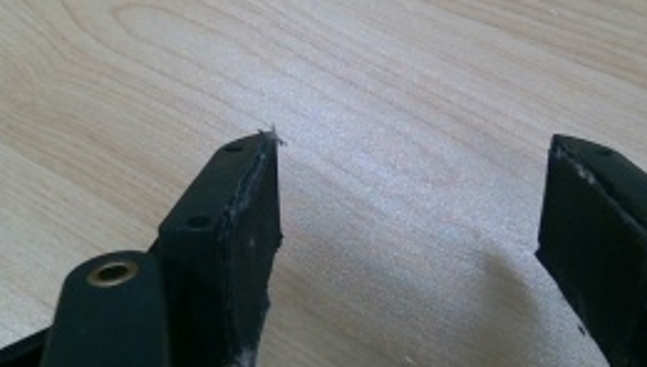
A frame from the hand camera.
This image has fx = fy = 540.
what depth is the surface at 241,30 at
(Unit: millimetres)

147 mm, roughly.

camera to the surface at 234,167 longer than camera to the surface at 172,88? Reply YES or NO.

NO

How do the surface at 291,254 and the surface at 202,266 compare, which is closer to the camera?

The nearer one is the surface at 202,266.

